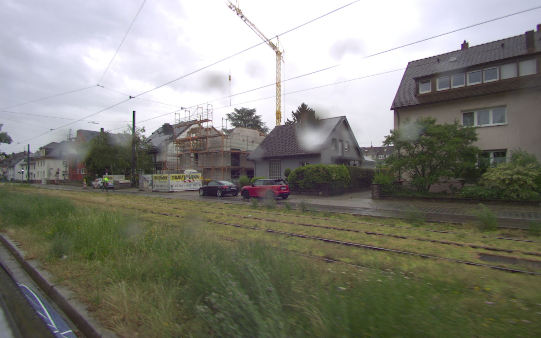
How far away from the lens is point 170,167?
151 feet

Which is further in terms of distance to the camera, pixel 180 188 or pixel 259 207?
pixel 180 188

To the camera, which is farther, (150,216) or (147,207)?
(147,207)

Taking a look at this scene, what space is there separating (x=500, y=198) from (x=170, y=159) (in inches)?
1658

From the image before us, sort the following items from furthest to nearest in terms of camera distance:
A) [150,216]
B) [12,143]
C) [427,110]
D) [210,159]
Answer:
[210,159] > [12,143] > [427,110] > [150,216]

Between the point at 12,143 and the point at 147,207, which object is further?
the point at 12,143

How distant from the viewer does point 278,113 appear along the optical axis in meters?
65.7

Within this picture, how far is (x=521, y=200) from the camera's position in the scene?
14015 millimetres

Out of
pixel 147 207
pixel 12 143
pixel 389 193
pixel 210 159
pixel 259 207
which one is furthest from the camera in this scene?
pixel 210 159

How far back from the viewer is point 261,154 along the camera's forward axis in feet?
104

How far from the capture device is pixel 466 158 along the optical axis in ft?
56.5

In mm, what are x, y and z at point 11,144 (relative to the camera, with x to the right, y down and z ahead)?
(-20832, -1863, 22939)

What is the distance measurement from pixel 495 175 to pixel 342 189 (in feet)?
33.5

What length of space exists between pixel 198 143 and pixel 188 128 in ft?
31.7

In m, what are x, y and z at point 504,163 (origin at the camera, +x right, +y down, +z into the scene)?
(13.42, -0.25, 15.81)

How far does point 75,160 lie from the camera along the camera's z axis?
178ft

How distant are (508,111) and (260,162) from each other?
21772 millimetres

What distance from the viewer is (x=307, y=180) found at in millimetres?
22466

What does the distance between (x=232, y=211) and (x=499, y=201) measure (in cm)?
1379

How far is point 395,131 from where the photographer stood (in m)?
18.4

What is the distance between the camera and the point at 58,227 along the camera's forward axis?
6668mm

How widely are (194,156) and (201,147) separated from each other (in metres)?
6.11

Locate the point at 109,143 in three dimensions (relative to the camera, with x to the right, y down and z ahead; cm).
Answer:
(-2541, -382, 4563)
